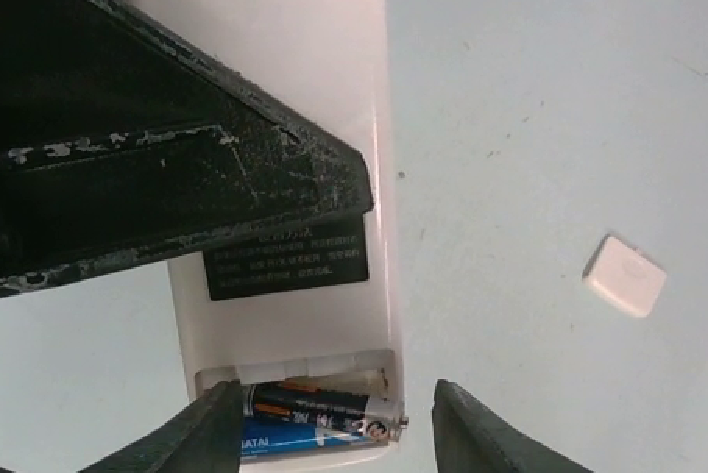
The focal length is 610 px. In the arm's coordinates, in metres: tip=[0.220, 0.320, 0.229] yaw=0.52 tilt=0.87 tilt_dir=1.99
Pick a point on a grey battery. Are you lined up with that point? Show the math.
Grey battery: pixel (287, 401)
Spot straight below the gripper: (335, 395)
Error right in the picture: about -0.012 m
Error up in the picture: about -0.001 m
Picture right, in the arm's axes = (cos(yaw), sin(yaw)) = (cos(0.52), sin(0.52)) = (0.868, 0.497)
Picture up, in the arm's axes = (-sin(yaw), cos(yaw)) = (-0.497, 0.868)
Move = error right * picture right + error up * picture up = -0.012 * (0.868, 0.497) + (-0.001) * (-0.497, 0.868) = (-0.010, -0.007) m
Goal = tip + move = (0.220, 0.320) + (-0.010, -0.007) = (0.210, 0.313) m
Length of the move = sqrt((-0.010)^2 + (-0.007)^2) = 0.012 m
Lined up (within 0.02 m)? 0.012 < 0.02, so yes
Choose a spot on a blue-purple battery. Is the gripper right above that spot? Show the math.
Blue-purple battery: pixel (265, 439)
Spot straight below the gripper: (335, 395)
Error right in the picture: about -0.018 m
Error up in the picture: about -0.011 m
Picture right, in the arm's axes = (cos(yaw), sin(yaw)) = (cos(0.52), sin(0.52)) = (0.868, 0.497)
Picture up, in the arm's axes = (-sin(yaw), cos(yaw)) = (-0.497, 0.868)
Move = error right * picture right + error up * picture up = -0.018 * (0.868, 0.497) + (-0.011) * (-0.497, 0.868) = (-0.010, -0.018) m
Goal = tip + move = (0.220, 0.320) + (-0.010, -0.018) = (0.210, 0.302) m
Length of the move = sqrt((-0.010)^2 + (-0.018)^2) = 0.021 m
Lined up (within 0.02 m)? 0.021 >= 0.02, so no
